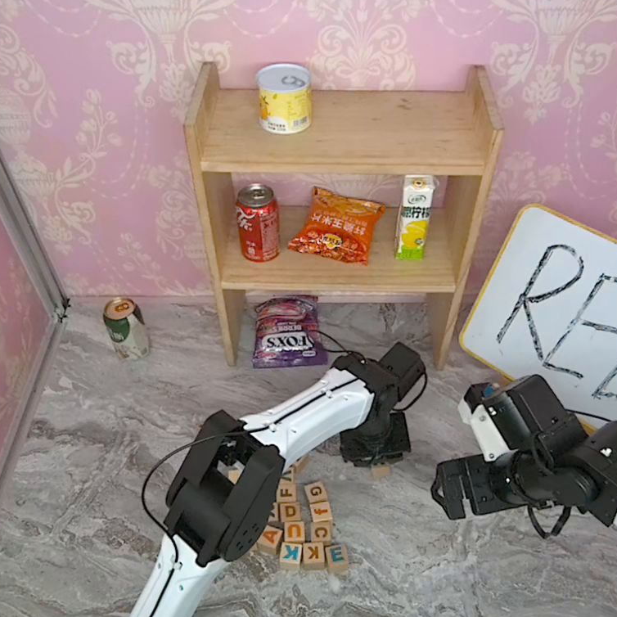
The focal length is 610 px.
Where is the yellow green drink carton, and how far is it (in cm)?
(418, 193), 89.6 cm
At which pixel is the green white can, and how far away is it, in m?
(126, 326), 1.063 m
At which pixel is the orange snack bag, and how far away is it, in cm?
(340, 227), 98.6 cm
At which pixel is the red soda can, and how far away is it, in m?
(258, 209), 0.911 m
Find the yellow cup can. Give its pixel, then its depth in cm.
(284, 89), 80.2 cm
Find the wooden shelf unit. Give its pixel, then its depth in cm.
(455, 135), 84.2 cm
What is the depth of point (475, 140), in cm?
83.2
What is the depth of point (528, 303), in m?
0.99
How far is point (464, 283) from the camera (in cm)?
95.1
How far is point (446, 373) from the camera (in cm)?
111.4
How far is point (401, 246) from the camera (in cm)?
96.9
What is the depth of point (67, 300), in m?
1.26
